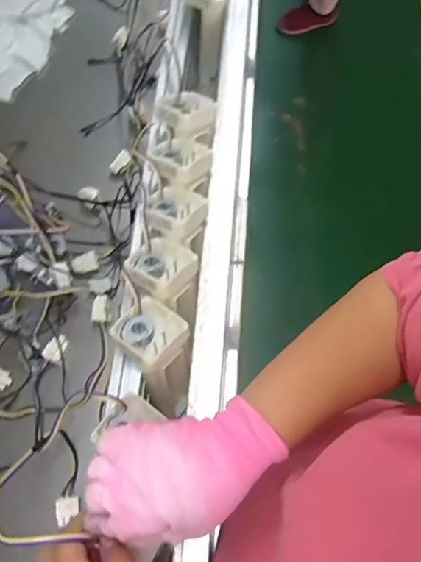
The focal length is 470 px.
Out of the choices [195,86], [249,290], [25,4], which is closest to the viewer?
[195,86]

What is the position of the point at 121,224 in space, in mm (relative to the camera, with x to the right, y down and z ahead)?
(-117, -73, 619)

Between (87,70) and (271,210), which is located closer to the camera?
(87,70)

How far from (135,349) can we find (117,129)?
45.3cm

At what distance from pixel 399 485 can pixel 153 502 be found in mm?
146

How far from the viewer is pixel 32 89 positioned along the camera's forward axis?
0.749 meters

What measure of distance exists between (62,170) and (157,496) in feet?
1.822

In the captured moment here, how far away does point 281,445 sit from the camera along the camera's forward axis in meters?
0.319

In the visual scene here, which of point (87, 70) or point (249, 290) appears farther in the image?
point (249, 290)

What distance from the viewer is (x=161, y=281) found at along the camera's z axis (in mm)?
427

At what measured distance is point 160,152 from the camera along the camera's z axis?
49.8 cm

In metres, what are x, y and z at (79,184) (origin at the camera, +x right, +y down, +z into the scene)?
(-0.199, -0.146, 0.721)

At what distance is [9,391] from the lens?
0.561 m

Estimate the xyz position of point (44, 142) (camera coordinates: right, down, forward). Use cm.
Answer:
(-24.5, -20.5, 70.8)

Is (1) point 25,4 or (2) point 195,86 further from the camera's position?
(1) point 25,4

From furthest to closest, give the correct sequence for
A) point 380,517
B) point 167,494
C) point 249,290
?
point 249,290
point 167,494
point 380,517

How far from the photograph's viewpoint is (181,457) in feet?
0.989

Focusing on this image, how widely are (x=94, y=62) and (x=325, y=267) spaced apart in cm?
152.1

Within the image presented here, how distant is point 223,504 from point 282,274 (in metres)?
1.767

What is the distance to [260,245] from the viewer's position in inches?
76.48

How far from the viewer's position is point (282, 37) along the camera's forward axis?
6.264 feet

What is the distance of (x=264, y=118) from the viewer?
167.7cm

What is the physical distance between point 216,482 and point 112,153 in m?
0.572
